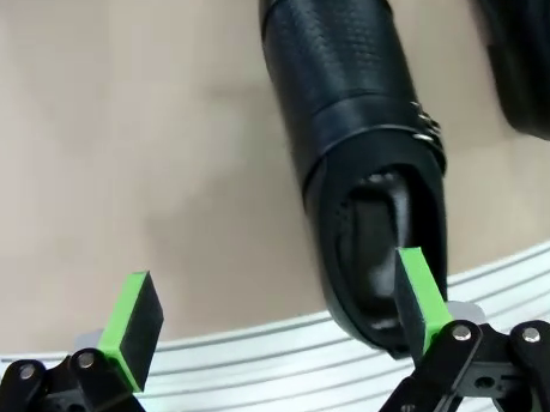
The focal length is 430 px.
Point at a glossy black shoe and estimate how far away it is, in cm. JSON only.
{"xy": [368, 155], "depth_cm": 18.9}
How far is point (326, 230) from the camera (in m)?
0.195
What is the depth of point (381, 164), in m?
0.186
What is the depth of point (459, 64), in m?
0.288
